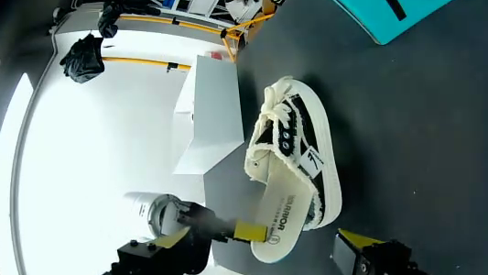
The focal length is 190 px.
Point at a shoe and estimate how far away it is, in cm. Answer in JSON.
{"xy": [291, 159], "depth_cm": 23.9}
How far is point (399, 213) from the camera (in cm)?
19.4
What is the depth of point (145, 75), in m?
1.53
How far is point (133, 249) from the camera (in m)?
0.07
